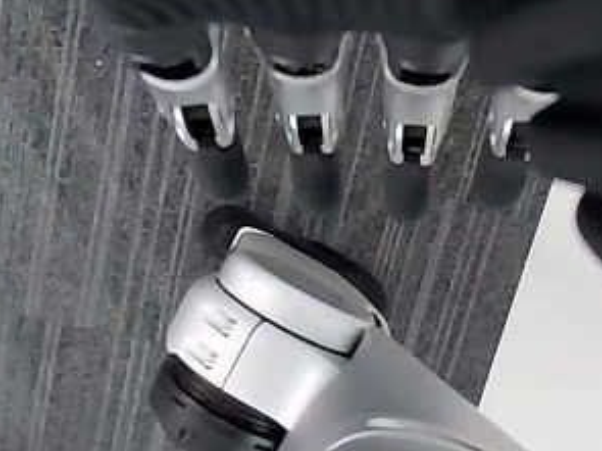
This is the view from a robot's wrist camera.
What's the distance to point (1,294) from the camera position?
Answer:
65.4 centimeters.
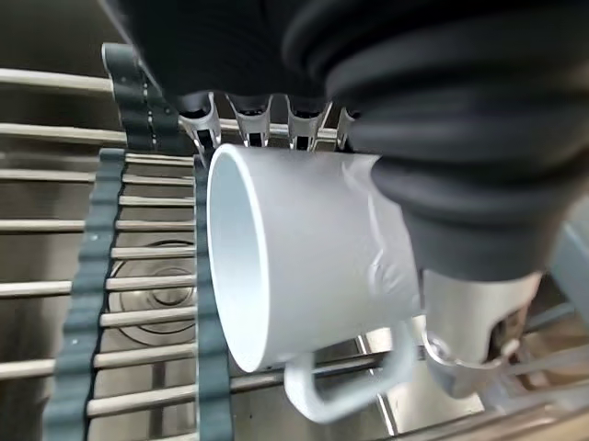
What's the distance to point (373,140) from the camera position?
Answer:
6.2 centimeters.
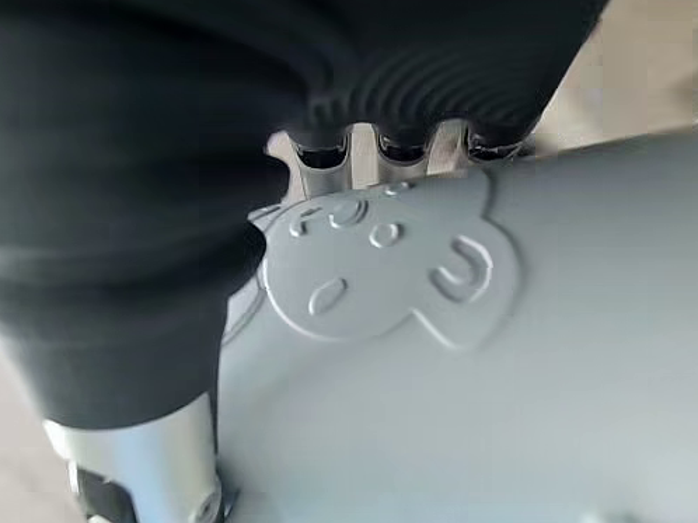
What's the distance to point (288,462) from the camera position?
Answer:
8.7 centimeters.
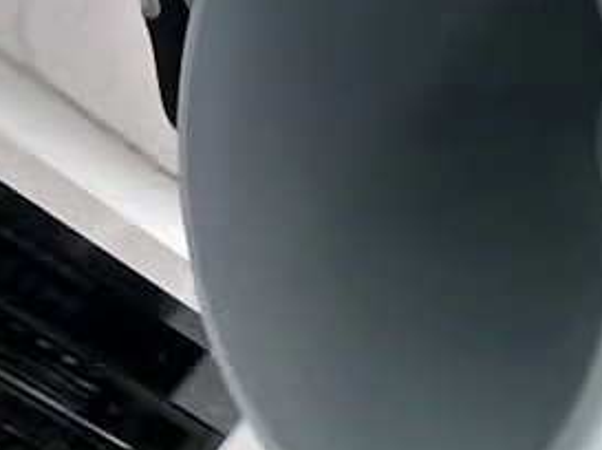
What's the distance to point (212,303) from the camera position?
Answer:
11.8 centimeters.
